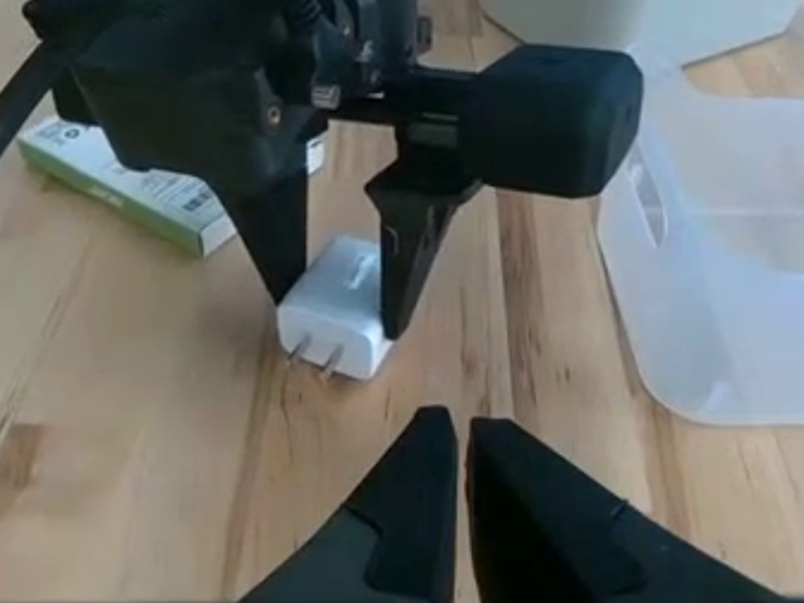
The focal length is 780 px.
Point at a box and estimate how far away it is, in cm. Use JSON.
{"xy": [166, 202], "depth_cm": 33.4}
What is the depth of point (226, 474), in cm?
26.0
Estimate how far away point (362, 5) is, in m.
0.20
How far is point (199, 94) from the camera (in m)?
0.20
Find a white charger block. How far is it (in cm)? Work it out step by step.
Location: (336, 338)
Endpoints: (335, 238), (335, 369)
Span in pixels = 369 - 238 = 131 px
True span ~ 5.0 cm
Depth = focal length * true span / span in pixels = 780 * 5.0 / 131 = 29.8 cm
